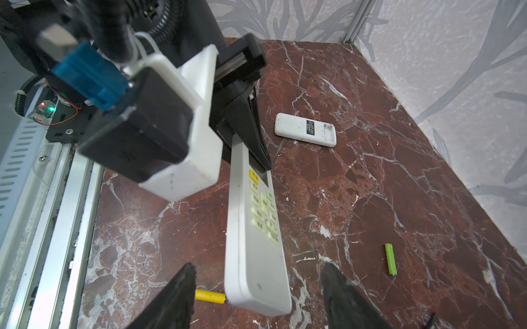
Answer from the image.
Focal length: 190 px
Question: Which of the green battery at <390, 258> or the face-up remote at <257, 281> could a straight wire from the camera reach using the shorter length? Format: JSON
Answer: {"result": "the face-up remote"}

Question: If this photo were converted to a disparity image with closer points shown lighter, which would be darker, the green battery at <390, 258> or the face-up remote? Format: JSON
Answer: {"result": "the green battery"}

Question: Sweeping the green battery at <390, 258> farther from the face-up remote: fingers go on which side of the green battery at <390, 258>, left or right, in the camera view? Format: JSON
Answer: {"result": "left"}

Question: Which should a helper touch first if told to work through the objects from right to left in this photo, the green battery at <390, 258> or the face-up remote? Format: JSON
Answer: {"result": "the green battery"}

